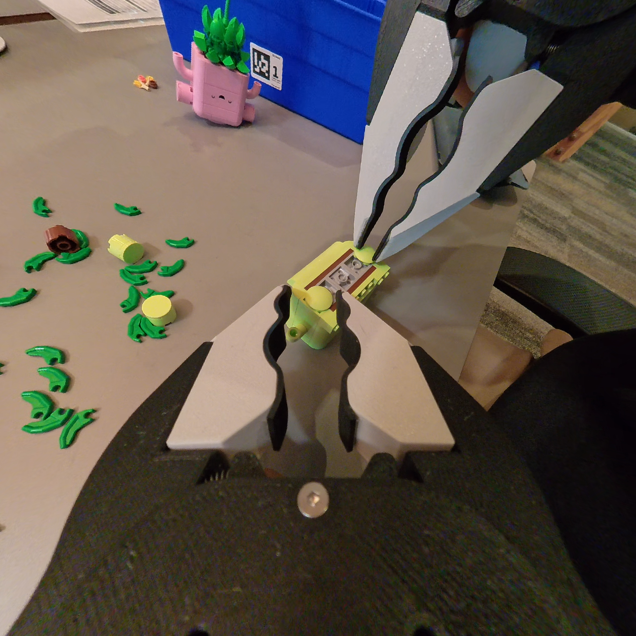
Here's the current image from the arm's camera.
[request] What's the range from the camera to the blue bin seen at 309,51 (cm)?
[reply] 26.9 centimetres
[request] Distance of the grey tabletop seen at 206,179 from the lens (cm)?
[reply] 24.1 centimetres
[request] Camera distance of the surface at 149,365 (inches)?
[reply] 6.2 inches
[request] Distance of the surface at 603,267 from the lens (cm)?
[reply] 148.3 centimetres
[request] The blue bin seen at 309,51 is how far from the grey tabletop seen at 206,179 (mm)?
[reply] 172 millimetres
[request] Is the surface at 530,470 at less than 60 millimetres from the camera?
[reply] no
